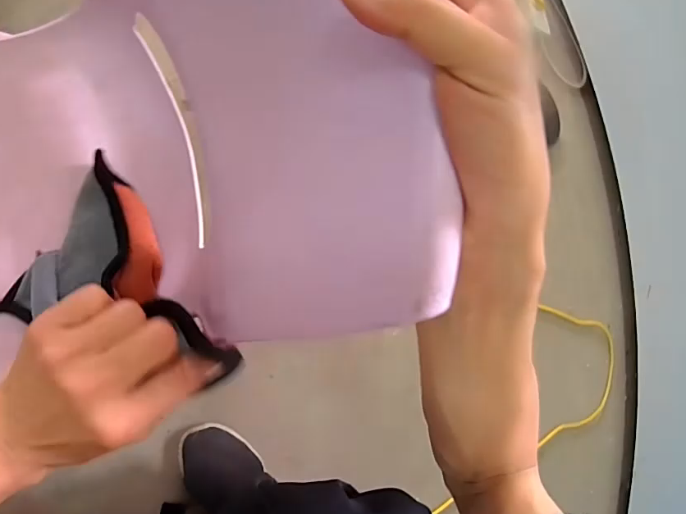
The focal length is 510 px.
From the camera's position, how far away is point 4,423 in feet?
0.700

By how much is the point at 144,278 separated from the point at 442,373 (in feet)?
0.621

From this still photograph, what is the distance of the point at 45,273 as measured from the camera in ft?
0.902

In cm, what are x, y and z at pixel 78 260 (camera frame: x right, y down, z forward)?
(-16.3, 0.2, 28.4)

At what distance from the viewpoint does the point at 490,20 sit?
15.2 centimetres

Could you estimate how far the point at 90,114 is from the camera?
332mm

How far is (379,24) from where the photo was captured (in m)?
0.142

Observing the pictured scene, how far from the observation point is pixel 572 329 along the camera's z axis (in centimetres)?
90.0

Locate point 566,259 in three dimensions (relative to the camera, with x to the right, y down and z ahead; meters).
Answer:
(0.449, 0.003, 0.933)

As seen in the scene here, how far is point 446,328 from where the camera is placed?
210mm

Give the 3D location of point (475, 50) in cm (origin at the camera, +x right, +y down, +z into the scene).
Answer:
(4.1, -5.7, 13.3)

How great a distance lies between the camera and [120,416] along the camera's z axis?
0.660ft

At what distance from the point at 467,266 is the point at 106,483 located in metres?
0.539

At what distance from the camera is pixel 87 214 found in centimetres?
30.2
